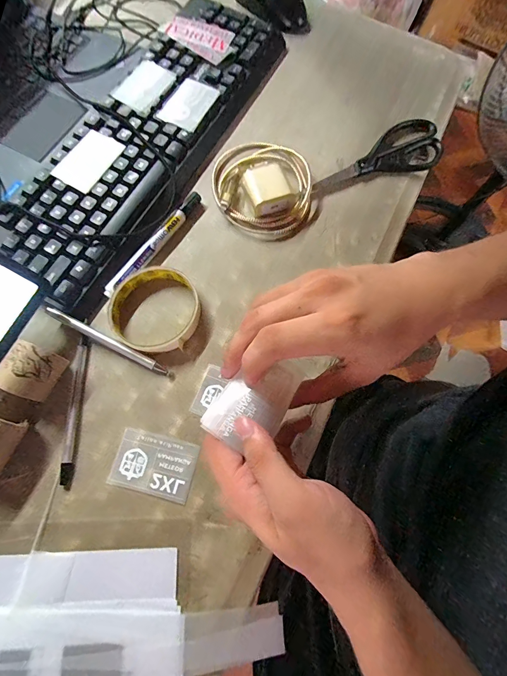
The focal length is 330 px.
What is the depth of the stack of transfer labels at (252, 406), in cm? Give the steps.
Edges: (288, 363), (231, 449)
True size across the line of sight ≈ 6.6 cm
Apparent size = √((288 - 231)² + (449 - 363)²) = 103 px
Distance from the camera = focal length · true size / apparent size = 330 · 6.6 / 103 = 21.1 cm
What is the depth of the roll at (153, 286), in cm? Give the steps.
Edges: (107, 311), (201, 310)
True size across the line of sight ≈ 8.9 cm
Apparent size = √((201 - 107)² + (311 - 310)²) = 94 px
Distance from the camera = focal length · true size / apparent size = 330 · 8.9 / 94 = 31.2 cm
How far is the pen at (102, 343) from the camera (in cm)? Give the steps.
Edges: (45, 310), (172, 377)
True size across the line of sight ≈ 13.2 cm
Apparent size = √((172 - 45)² + (377 - 310)²) = 144 px
Distance from the camera = focal length · true size / apparent size = 330 · 13.2 / 144 = 30.2 cm
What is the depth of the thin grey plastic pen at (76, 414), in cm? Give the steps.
Edges: (85, 337), (64, 490)
True size across the line of sight ≈ 13.3 cm
Apparent size = √((85 - 64)² + (490 - 337)²) = 154 px
Distance from the camera = focal length · true size / apparent size = 330 · 13.3 / 154 = 28.5 cm
